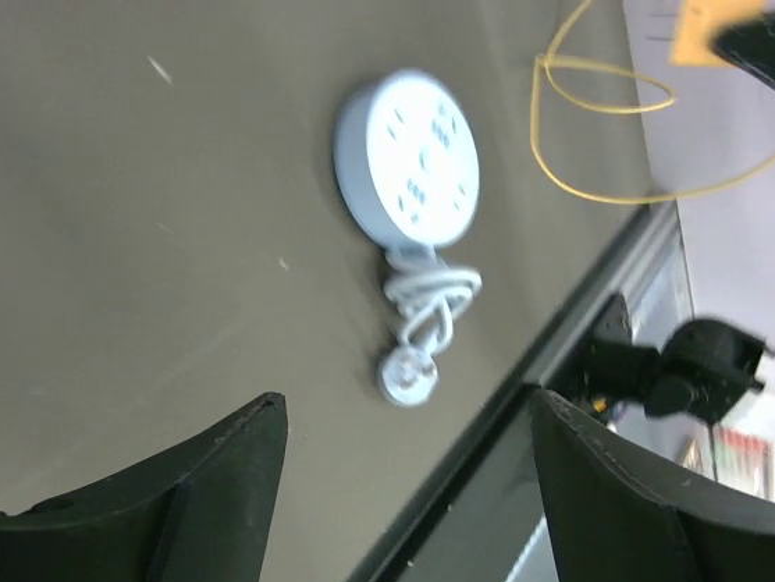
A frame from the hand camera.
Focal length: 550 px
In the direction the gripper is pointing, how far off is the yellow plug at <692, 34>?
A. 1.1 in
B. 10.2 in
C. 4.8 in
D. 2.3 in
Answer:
B
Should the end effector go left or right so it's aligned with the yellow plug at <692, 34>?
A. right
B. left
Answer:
A
